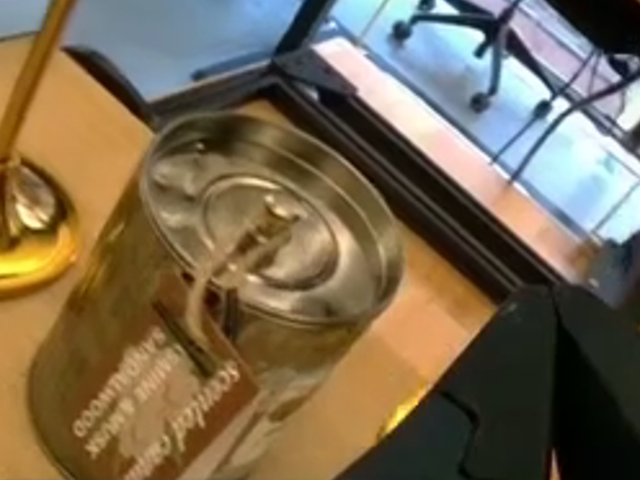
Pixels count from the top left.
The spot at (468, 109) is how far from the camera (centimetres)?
289 cm.
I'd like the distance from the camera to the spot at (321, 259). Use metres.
0.23 m.
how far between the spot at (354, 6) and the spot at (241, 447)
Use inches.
110 in.
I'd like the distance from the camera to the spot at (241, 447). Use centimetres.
25 cm.
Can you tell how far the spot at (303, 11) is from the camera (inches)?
94 in.
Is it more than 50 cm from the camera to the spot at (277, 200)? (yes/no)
No.
